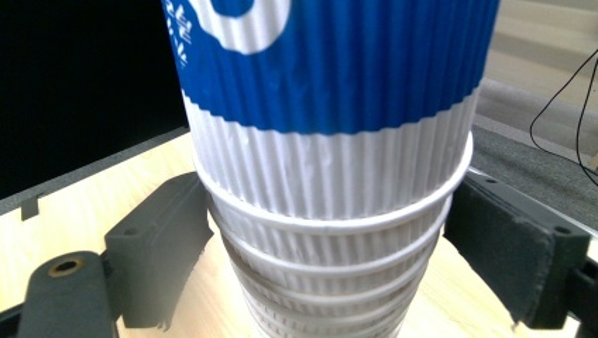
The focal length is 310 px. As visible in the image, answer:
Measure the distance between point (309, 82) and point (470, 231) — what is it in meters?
0.068

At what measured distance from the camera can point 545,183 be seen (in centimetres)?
122.4

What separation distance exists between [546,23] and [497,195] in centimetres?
159.2

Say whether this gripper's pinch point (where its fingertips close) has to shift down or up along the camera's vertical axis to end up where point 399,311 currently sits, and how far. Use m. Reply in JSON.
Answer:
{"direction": "down", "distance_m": 0.035}

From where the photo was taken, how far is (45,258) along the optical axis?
38.5 centimetres

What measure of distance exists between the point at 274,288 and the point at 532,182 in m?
1.504

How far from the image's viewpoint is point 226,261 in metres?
0.363

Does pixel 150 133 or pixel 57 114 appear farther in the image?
pixel 150 133

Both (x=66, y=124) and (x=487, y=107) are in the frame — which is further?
(x=487, y=107)

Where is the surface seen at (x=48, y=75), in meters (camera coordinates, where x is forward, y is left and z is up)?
(0.742, 0.610, 0.227)

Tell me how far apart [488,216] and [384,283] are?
32 mm

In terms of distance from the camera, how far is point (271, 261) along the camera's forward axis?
6.7 centimetres

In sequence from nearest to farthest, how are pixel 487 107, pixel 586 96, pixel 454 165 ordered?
pixel 454 165
pixel 586 96
pixel 487 107

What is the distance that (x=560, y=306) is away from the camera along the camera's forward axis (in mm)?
65

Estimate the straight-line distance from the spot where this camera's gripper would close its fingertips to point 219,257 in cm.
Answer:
29.4

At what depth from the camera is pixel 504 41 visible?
4.535ft

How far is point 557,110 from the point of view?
1.322m

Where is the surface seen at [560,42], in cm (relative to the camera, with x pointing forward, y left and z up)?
(120.5, -103.8, 49.7)

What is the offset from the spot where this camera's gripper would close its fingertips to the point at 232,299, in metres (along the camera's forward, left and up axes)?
(0.217, 0.080, -0.135)

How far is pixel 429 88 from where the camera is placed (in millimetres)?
46

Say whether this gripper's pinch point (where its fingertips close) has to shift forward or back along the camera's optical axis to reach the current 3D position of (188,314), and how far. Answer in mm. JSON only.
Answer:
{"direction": "forward", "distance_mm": 208}

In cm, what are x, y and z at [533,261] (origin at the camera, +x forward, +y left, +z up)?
(6.5, -5.1, -2.0)

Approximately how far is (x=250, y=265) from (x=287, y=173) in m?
0.033

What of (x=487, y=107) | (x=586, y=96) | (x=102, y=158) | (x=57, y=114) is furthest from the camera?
(x=487, y=107)

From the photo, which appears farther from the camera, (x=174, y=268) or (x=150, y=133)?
(x=150, y=133)

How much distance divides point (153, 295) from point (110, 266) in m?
0.010

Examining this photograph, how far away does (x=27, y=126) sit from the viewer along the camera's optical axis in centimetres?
79.3
